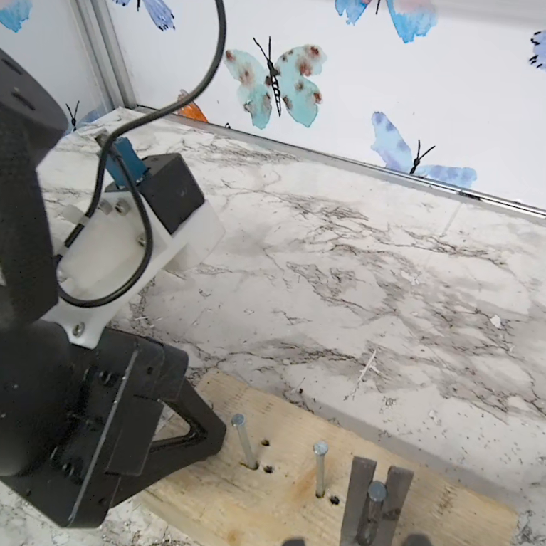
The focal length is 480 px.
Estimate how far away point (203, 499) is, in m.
0.25
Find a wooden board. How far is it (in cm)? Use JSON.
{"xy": [233, 506], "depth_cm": 24.6}
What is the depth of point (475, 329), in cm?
38.5
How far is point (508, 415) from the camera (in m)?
0.33
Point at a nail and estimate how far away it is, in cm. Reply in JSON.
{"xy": [237, 421], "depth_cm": 24.7}
